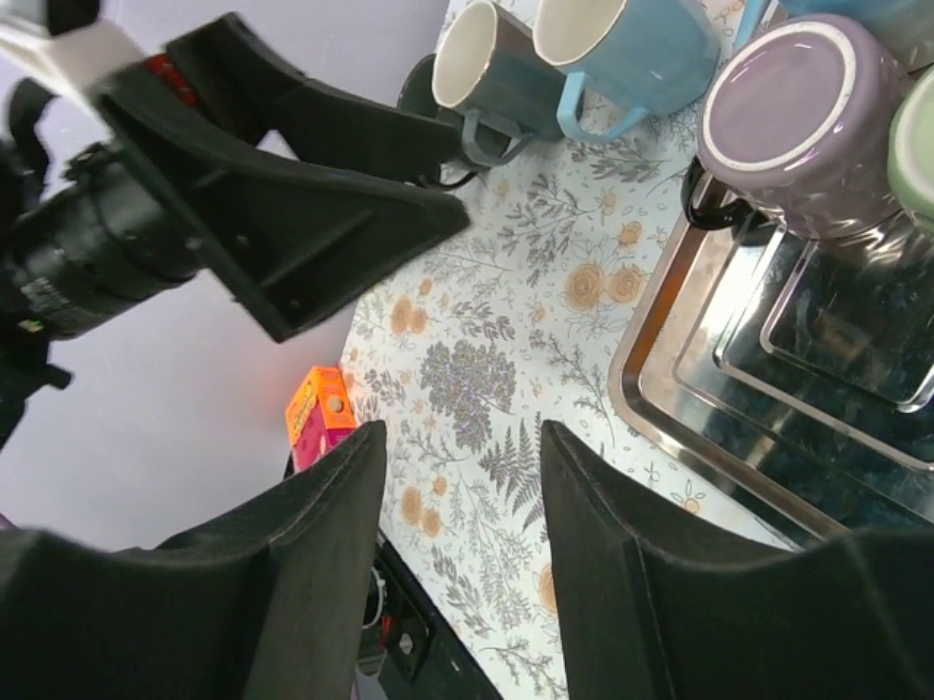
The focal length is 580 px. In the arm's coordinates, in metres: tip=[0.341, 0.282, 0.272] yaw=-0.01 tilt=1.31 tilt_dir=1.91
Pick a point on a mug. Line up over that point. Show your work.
Mug: pixel (647, 54)
Spot straight below the gripper: (842, 471)
Gap right in the picture ≈ -0.042 m
Gap up in the picture ≈ 0.252 m
Picture right, in the arm's axes = (cos(yaw), sin(yaw)) = (cos(-0.01), sin(-0.01)) = (1.000, -0.010)
Picture up, in the arm's axes = (-sin(yaw), cos(yaw)) = (0.010, 1.000)
Move = gap right × picture right + gap up × picture up = -0.042 × (1.000, -0.010) + 0.252 × (0.010, 1.000) = (-0.039, 0.252) m
New position = tip + move = (0.341, 0.282) + (-0.039, 0.252) = (0.302, 0.534) m
Distance to move = √((-0.039)² + 0.252²) = 0.255 m
Lined up before moving (within 0.02 m)? 0.255 ≥ 0.02, so no
